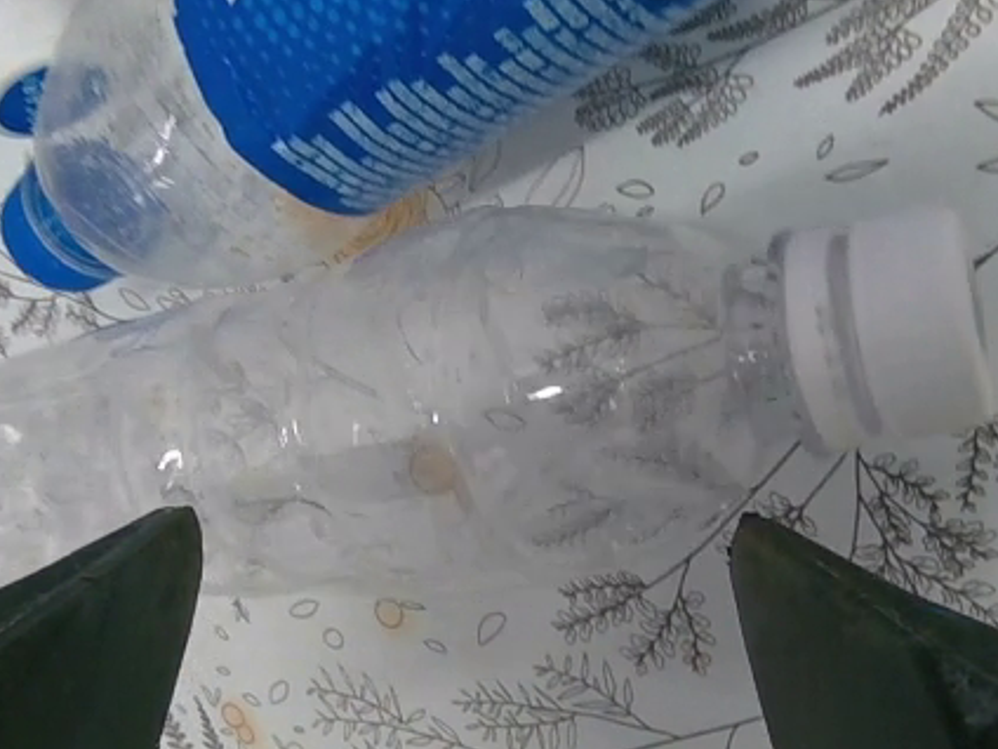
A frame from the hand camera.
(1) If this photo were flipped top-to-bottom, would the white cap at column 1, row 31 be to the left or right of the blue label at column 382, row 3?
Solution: left
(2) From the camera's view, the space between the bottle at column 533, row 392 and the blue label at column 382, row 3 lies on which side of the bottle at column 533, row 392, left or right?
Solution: left
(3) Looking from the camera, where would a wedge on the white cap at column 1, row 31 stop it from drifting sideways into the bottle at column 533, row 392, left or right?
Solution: right
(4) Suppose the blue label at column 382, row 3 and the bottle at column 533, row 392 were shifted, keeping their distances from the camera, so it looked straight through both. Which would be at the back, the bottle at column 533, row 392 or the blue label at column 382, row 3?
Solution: the bottle
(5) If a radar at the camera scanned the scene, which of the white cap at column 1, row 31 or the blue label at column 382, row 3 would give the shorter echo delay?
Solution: the blue label
